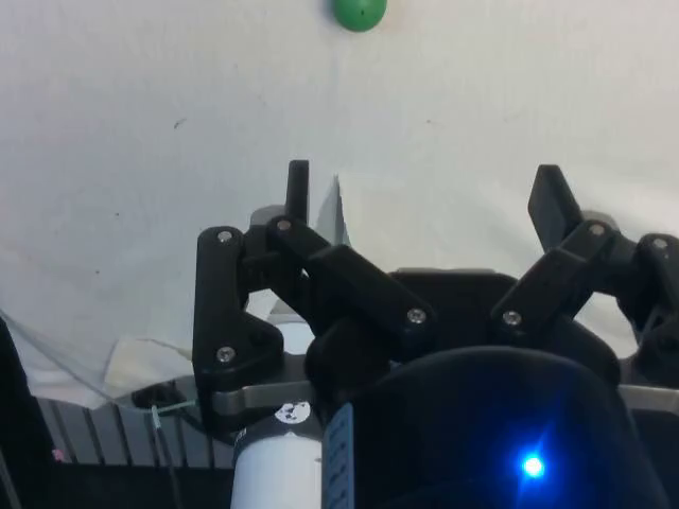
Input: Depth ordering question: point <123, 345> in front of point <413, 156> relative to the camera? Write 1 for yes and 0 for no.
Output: 0
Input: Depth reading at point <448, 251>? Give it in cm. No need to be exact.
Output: That's 68 cm.
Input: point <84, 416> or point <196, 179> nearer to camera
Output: Point <196, 179> is the nearer one.
